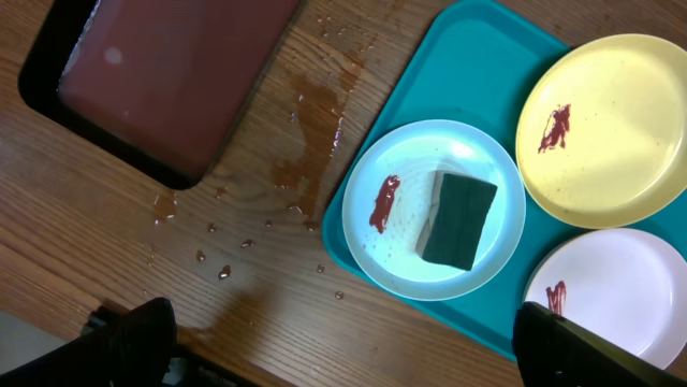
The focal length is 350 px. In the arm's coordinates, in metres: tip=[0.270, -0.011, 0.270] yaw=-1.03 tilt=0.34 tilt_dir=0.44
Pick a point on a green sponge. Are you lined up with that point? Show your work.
Green sponge: pixel (464, 194)
Going straight down, the gripper lands at: (333, 195)
Gap right in the image: about 0.127 m
Gap up in the image: about 0.007 m
Image right, in the arm's axes = (cos(yaw), sin(yaw)) = (cos(-1.03), sin(-1.03)) = (0.515, -0.857)
Image up, in the arm's axes = (-sin(yaw), cos(yaw)) = (0.857, 0.515)
Move = gap right * image right + gap up * image up = 0.127 * (0.515, -0.857) + 0.007 * (0.857, 0.515) = (0.071, -0.105) m
Target = tip + move = (0.270, -0.011) + (0.071, -0.105) = (0.341, -0.116) m
Length of the move = sqrt(0.071^2 + (-0.105)^2) = 0.127 m
Lined up (within 0.02 m)? 0.127 >= 0.02, so no
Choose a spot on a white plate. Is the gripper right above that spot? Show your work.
White plate: pixel (427, 146)
Going straight down, the gripper lands at: (333, 195)
Gap right in the image: about 0.096 m
Gap up in the image: about 0.052 m
Image right, in the arm's axes = (cos(yaw), sin(yaw)) = (cos(-1.03), sin(-1.03)) = (0.515, -0.857)
Image up, in the arm's axes = (-sin(yaw), cos(yaw)) = (0.857, 0.515)
Move = gap right * image right + gap up * image up = 0.096 * (0.515, -0.857) + 0.052 * (0.857, 0.515) = (0.094, -0.055) m
Target = tip + move = (0.270, -0.011) + (0.094, -0.055) = (0.364, -0.066) m
Length of the move = sqrt(0.094^2 + (-0.055)^2) = 0.109 m
Lined up (within 0.02 m)? 0.109 >= 0.02, so no
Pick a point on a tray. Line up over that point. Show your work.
Tray: pixel (485, 55)
Going straight down, the gripper lands at: (333, 195)
Gap right in the image: about 0.153 m
Gap up in the image: about 0.145 m
Image right, in the arm's axes = (cos(yaw), sin(yaw)) = (cos(-1.03), sin(-1.03)) = (0.515, -0.857)
Image up, in the arm's axes = (-sin(yaw), cos(yaw)) = (0.857, 0.515)
Move = gap right * image right + gap up * image up = 0.153 * (0.515, -0.857) + 0.145 * (0.857, 0.515) = (0.203, -0.056) m
Target = tip + move = (0.270, -0.011) + (0.203, -0.056) = (0.473, -0.067) m
Length of the move = sqrt(0.203^2 + (-0.056)^2) = 0.211 m
Lined up already (within 0.02 m)? 0.211 >= 0.02, so no
